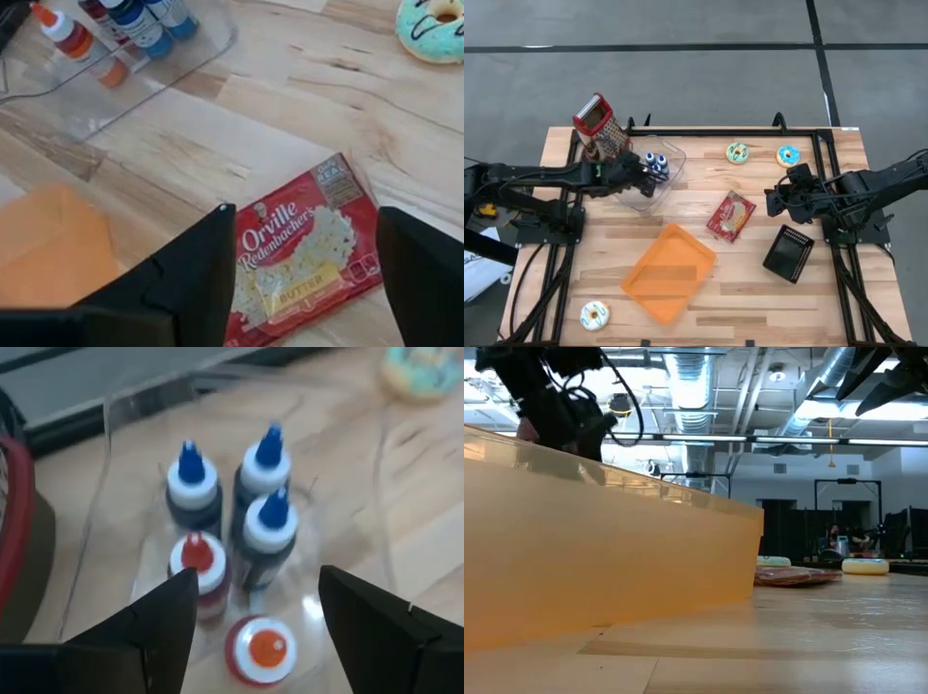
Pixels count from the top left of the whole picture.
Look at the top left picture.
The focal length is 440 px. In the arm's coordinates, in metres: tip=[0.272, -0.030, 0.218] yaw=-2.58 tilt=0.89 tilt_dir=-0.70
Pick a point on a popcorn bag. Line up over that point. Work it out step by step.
Popcorn bag: at (301, 257)
Spot straight below the gripper: (404, 317)
Offset right in the picture: about -0.069 m
Offset up in the picture: about 0.045 m
Picture right, in the arm's axes = (cos(yaw), sin(yaw)) = (cos(-2.58), sin(-2.58)) = (-0.846, -0.533)
Picture up, in the arm's axes = (-sin(yaw), cos(yaw)) = (0.533, -0.846)
Move = offset right * picture right + offset up * picture up = -0.069 * (-0.846, -0.533) + 0.045 * (0.533, -0.846) = (0.082, -0.001) m
Target = tip + move = (0.272, -0.030) + (0.082, -0.001) = (0.354, -0.031) m
Distance to move = sqrt(0.082^2 + (-0.001)^2) = 0.082 m
Lined up before the move (within 0.02 m)? 0.082 >= 0.02, so no
